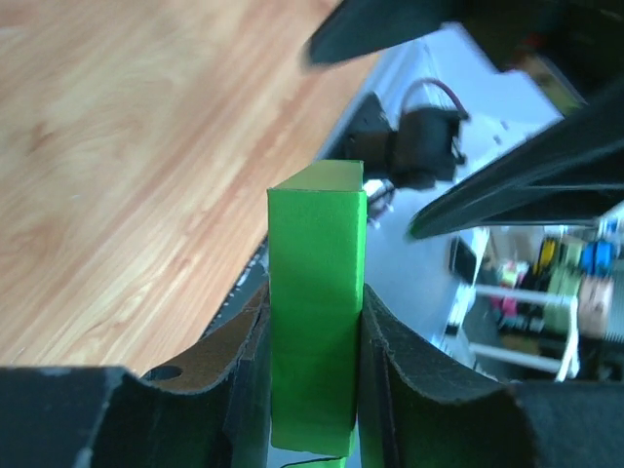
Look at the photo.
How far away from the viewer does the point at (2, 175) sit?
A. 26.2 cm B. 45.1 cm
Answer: A
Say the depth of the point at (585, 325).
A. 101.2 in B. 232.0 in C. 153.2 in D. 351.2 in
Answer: C
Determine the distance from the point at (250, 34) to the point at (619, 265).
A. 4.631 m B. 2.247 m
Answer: A
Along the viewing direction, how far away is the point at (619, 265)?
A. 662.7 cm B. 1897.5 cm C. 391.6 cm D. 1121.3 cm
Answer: C
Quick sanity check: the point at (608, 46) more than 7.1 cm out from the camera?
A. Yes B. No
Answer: A
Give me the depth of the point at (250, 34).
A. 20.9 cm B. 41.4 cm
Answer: B
